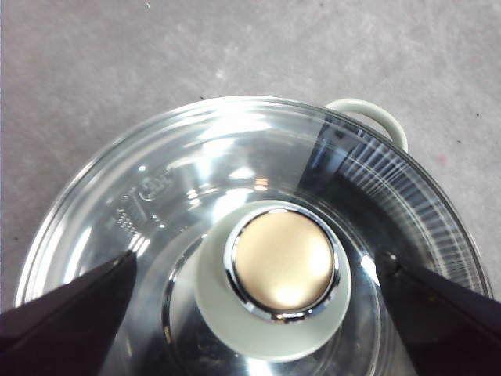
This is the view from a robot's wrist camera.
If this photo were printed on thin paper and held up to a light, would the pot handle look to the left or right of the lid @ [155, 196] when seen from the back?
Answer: left
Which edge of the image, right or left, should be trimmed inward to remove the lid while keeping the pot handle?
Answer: left
